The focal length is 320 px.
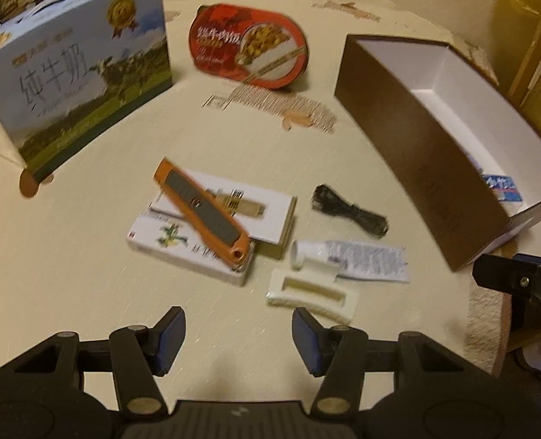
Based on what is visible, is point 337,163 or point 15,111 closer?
point 15,111

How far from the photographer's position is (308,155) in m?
0.428

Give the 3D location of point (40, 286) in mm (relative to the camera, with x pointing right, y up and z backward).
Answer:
(-256, -73, -289)

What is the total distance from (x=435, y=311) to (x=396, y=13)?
0.946 meters

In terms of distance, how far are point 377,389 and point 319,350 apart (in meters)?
0.220

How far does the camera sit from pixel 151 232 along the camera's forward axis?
12.25 inches

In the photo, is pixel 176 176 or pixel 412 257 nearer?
pixel 176 176

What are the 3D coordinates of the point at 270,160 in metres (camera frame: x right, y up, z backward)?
(0.000, 0.078, -0.417)

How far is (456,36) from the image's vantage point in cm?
81.2

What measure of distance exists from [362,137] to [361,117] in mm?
30

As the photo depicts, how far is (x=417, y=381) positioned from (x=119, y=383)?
0.073m

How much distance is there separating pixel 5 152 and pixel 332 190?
514 millimetres

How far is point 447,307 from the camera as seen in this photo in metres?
0.324

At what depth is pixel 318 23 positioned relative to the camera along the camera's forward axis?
70.4 centimetres

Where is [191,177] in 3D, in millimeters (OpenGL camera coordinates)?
(-81, 44, -325)

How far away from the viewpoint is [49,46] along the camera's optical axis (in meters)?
0.271

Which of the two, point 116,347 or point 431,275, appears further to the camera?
point 431,275

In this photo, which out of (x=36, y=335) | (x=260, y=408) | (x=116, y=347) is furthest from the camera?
(x=36, y=335)

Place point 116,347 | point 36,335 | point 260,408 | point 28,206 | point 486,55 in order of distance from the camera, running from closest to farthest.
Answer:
1. point 260,408
2. point 116,347
3. point 36,335
4. point 28,206
5. point 486,55

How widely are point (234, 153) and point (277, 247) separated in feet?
0.541

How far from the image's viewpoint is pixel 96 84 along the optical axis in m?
0.366

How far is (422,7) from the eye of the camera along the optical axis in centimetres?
83.4

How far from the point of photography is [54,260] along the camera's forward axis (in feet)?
1.010
